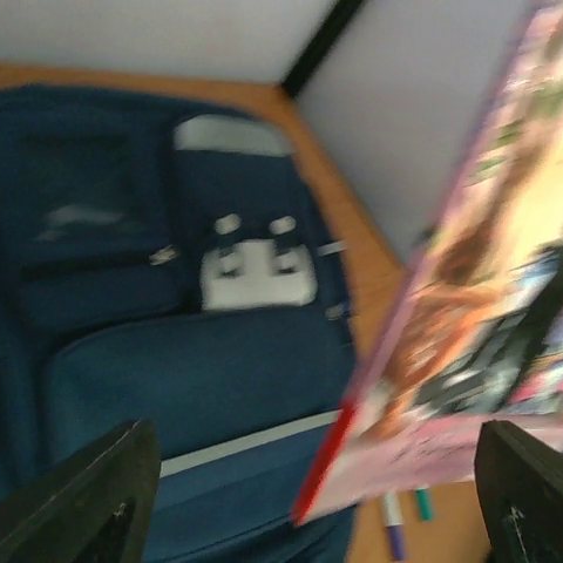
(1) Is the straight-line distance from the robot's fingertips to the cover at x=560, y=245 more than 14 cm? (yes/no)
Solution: No
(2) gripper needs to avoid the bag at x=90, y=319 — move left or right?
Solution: Right
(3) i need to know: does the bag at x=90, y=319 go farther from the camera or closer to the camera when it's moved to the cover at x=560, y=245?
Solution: Closer
